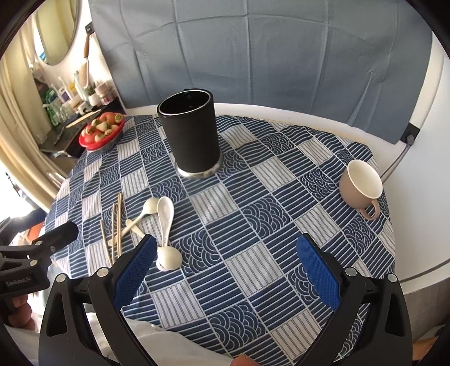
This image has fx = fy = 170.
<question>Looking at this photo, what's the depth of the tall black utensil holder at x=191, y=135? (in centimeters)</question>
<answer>29.3 centimeters</answer>
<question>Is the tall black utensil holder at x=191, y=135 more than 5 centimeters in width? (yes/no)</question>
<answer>Yes</answer>
